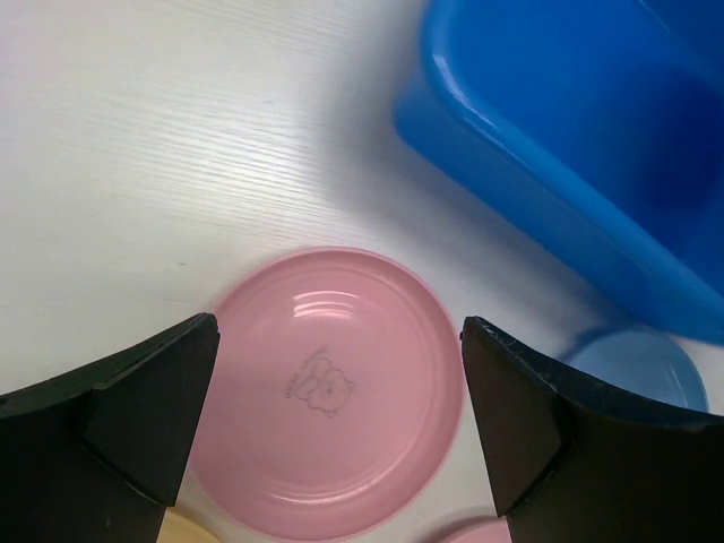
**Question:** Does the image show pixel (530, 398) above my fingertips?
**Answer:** no

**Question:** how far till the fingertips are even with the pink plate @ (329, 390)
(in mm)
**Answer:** 56 mm

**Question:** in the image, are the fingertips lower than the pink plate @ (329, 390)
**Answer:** no

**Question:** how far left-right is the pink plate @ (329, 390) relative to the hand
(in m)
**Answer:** left: 0.012 m

